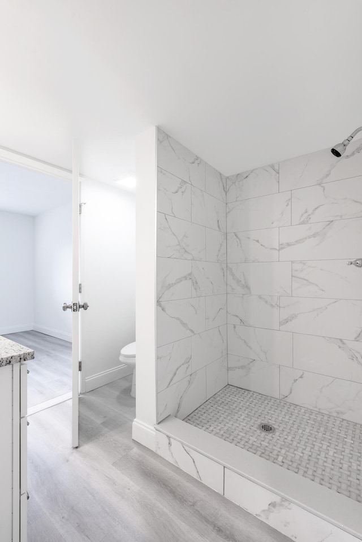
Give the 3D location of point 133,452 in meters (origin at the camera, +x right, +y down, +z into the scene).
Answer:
(-0.33, 1.28, 1.81)

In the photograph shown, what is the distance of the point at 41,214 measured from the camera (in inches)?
211

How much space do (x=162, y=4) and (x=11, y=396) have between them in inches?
64.2

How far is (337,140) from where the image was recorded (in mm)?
2014

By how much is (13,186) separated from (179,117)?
3266 millimetres

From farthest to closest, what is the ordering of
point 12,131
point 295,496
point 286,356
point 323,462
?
point 286,356
point 12,131
point 323,462
point 295,496

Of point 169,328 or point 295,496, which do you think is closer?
point 295,496

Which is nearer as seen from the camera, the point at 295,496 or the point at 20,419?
the point at 20,419

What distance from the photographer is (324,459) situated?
1642mm

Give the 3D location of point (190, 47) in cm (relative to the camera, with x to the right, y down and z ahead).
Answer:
(5, -106, 122)

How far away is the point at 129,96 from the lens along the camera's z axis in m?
1.55

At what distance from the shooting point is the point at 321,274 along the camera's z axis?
2182 mm

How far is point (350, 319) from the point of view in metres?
2.05

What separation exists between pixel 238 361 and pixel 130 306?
1439mm

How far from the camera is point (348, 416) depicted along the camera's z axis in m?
2.06

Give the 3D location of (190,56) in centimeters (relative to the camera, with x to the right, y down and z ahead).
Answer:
(5, -106, 127)

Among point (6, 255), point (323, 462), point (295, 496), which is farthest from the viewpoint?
point (6, 255)

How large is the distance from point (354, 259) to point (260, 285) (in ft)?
2.65

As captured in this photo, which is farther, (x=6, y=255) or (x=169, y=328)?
(x=6, y=255)

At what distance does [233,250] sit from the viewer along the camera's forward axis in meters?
2.71

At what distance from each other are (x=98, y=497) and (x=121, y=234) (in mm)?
2407

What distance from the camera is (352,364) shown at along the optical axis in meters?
2.04

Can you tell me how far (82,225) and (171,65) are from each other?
1804 mm
